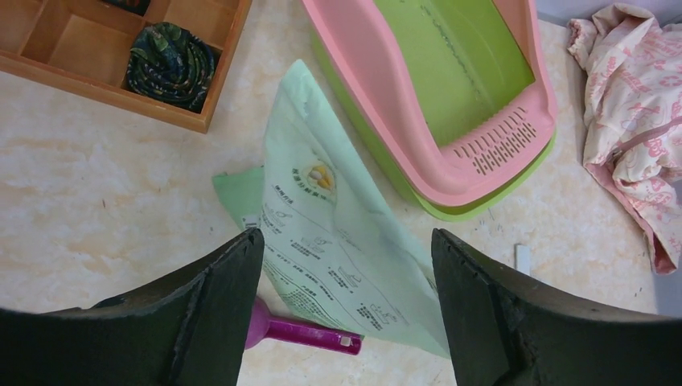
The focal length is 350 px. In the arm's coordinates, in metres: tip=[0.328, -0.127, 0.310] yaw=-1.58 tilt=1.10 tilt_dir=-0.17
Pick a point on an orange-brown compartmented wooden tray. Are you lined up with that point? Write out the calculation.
Orange-brown compartmented wooden tray: pixel (67, 38)
Where the gripper would land if it went straight down: (270, 255)
Gap right in the picture ≈ -0.236 m
Gap up in the picture ≈ 0.232 m
Picture right, in the arm's axes = (cos(yaw), sin(yaw)) = (cos(-1.58), sin(-1.58)) = (-0.009, -1.000)
Picture up, in the arm's axes = (-sin(yaw), cos(yaw)) = (1.000, -0.009)
Move = gap right × picture right + gap up × picture up = -0.236 × (-0.009, -1.000) + 0.232 × (1.000, -0.009) = (0.234, 0.234) m
Goal = tip + move = (0.328, -0.127) + (0.234, 0.234) = (0.562, 0.107) m
Length of the move = √(0.234² + 0.234²) = 0.331 m
Lined up (within 0.02 m)? 0.331 ≥ 0.02, so no
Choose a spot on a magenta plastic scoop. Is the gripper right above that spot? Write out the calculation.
Magenta plastic scoop: pixel (287, 330)
Where the gripper would land if it went straight down: (270, 255)
Gap right in the picture ≈ 0.022 m
Gap up in the picture ≈ -0.085 m
Picture right, in the arm's axes = (cos(yaw), sin(yaw)) = (cos(-1.58), sin(-1.58)) = (-0.009, -1.000)
Picture up, in the arm's axes = (-sin(yaw), cos(yaw)) = (1.000, -0.009)
Move = gap right × picture right + gap up × picture up = 0.022 × (-0.009, -1.000) + (-0.085) × (1.000, -0.009) = (-0.085, -0.021) m
Goal = tip + move = (0.328, -0.127) + (-0.085, -0.021) = (0.243, -0.148) m
Length of the move = √((-0.085)² + (-0.021)²) = 0.088 m
Lined up (within 0.02 m)? 0.088 ≥ 0.02, so no
